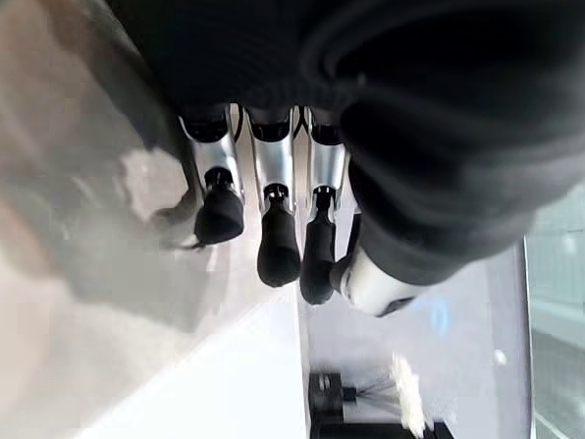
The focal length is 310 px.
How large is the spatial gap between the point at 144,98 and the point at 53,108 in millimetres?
28

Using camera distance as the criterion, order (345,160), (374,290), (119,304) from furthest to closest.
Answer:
(345,160), (374,290), (119,304)

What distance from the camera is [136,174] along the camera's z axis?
0.073 m

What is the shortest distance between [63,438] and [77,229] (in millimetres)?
74

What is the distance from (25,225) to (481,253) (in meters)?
0.085

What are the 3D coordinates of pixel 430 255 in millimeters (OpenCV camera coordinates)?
(32, 9, 69)

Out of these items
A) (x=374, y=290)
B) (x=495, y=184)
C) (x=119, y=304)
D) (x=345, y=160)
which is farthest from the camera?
(x=345, y=160)

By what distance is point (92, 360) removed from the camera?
6.8 centimetres

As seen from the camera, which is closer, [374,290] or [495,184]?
[495,184]

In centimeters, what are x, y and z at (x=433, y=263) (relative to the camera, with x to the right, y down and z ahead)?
(3.4, 1.1, 7.2)

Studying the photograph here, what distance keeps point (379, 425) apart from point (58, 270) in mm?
445

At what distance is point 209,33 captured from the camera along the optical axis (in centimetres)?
4.4

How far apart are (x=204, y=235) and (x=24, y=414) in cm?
7.4

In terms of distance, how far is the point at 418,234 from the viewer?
0.217 feet

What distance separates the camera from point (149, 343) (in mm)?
90

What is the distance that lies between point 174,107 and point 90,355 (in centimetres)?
6.0

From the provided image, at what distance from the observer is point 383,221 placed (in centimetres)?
6.9

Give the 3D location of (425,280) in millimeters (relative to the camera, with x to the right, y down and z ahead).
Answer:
(36, 17, 80)

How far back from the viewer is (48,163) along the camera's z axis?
47mm

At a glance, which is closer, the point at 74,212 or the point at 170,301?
the point at 74,212

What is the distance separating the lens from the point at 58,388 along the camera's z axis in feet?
0.253

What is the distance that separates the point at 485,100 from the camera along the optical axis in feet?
0.139

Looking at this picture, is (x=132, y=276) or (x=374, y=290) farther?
(x=374, y=290)
